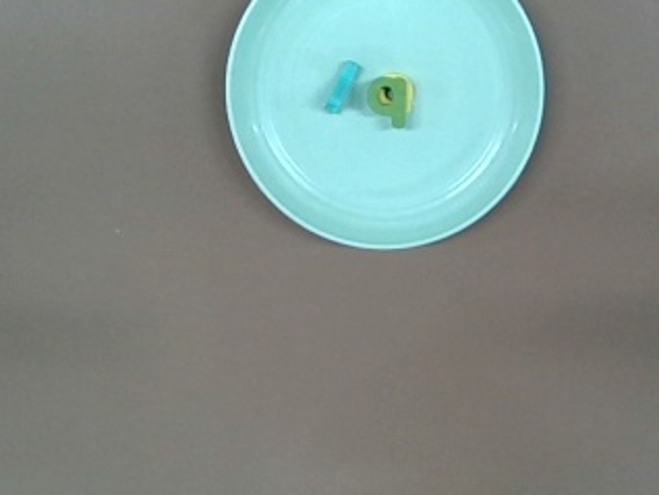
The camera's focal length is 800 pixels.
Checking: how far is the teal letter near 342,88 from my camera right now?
51.1 centimetres

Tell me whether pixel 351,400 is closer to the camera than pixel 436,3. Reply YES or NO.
NO

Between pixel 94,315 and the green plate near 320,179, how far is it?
19.2 centimetres

